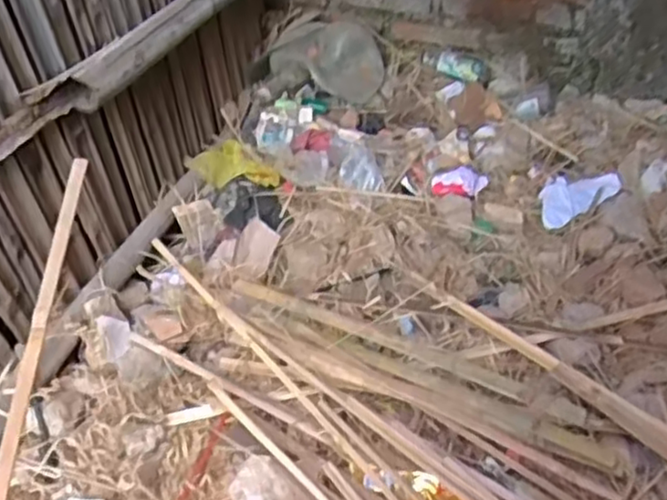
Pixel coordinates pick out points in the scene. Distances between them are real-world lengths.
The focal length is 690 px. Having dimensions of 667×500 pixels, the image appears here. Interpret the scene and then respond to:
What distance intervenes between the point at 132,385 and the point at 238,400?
0.529 ft

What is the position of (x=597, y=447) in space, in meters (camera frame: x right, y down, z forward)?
(0.340, 0.255, 0.875)

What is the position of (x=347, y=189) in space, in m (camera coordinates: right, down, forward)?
(0.026, -0.115, 1.306)

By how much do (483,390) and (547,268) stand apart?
0.279 m

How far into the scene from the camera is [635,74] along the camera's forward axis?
5.050 feet

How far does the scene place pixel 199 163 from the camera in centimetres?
138.1

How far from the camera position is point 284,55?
61.78 inches

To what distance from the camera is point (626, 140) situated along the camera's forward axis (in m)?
1.404

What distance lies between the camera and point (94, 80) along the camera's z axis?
1.008 m

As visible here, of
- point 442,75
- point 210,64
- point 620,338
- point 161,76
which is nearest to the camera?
point 620,338

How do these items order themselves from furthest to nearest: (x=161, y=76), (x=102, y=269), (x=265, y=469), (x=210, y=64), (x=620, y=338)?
1. (x=210, y=64)
2. (x=161, y=76)
3. (x=102, y=269)
4. (x=620, y=338)
5. (x=265, y=469)

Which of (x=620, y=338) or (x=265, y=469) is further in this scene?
(x=620, y=338)

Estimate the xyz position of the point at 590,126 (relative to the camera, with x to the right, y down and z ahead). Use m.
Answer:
(0.531, -0.255, 1.401)

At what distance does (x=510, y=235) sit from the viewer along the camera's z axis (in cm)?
116.6

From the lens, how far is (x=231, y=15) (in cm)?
146.9

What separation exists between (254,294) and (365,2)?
0.884 meters

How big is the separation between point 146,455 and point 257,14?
1078 millimetres

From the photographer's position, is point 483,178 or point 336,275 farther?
point 483,178

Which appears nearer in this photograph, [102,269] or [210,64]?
[102,269]

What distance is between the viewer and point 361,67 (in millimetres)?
1577

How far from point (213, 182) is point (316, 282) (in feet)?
1.105

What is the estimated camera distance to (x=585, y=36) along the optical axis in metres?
1.505

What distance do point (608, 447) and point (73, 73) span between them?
89.0 centimetres
